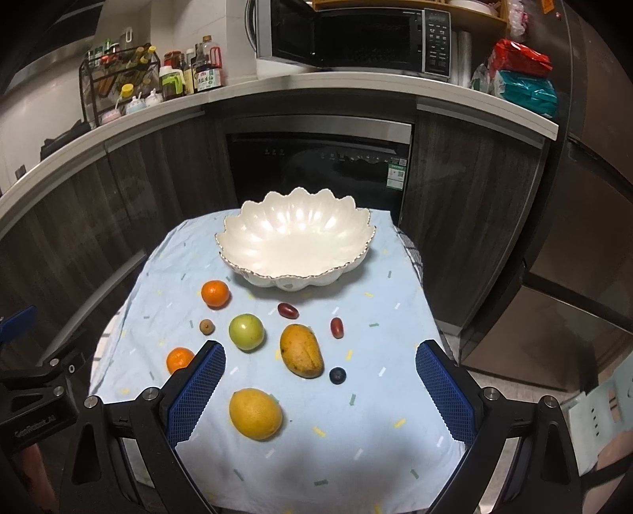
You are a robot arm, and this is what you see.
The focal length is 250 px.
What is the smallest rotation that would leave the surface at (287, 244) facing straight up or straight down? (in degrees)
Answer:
0
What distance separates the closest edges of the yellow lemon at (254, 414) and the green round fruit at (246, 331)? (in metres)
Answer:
0.071
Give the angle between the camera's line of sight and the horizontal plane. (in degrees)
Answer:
39
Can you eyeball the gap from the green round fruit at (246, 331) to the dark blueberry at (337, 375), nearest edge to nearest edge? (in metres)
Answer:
0.096
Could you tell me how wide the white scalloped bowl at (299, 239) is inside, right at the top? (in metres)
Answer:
0.268
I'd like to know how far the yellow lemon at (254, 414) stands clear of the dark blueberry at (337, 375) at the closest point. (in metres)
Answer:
0.076
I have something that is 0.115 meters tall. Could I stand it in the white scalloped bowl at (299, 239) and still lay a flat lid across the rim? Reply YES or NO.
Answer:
NO
